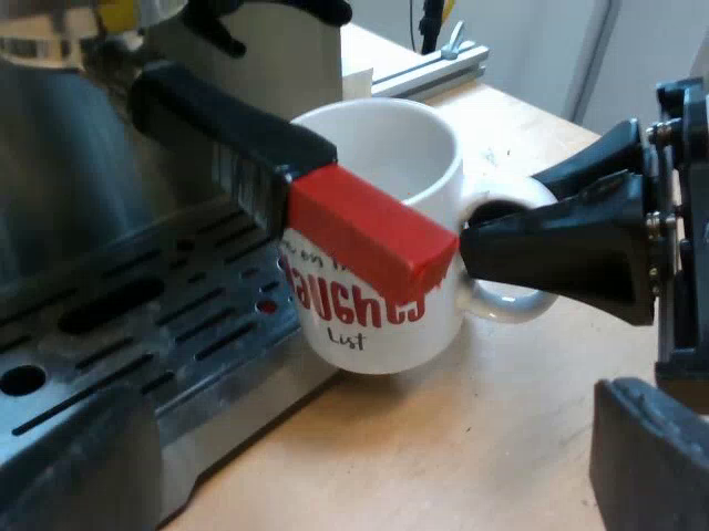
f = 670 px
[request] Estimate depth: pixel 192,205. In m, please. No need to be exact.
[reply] The depth is 0.40 meters.
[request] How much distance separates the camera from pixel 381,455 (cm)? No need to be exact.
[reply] Close to 35 centimeters.
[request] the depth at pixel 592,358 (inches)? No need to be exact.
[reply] Estimated at 17 inches.
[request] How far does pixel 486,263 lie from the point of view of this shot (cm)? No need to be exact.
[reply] It's 26 centimeters away.
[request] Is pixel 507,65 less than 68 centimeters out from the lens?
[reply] No
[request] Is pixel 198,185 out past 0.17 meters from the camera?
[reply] Yes
